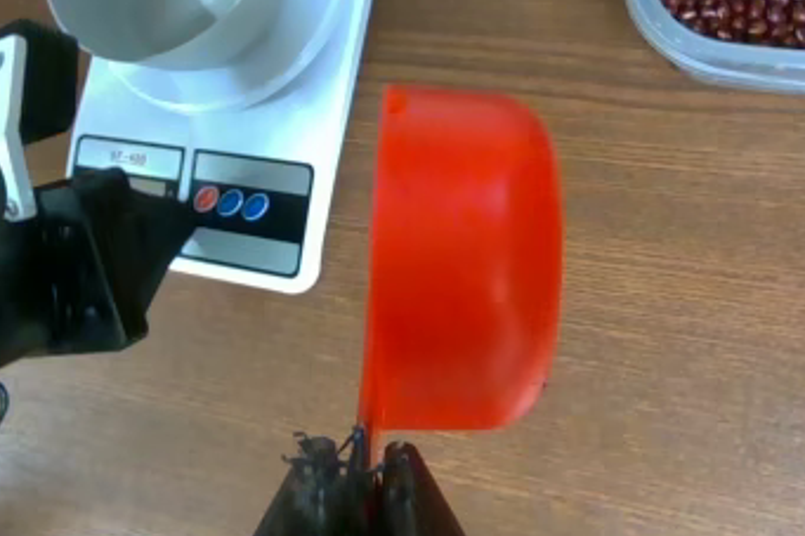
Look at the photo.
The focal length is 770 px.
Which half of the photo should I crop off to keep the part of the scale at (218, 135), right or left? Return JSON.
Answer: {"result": "right"}
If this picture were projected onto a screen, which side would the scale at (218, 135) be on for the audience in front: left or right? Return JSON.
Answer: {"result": "left"}
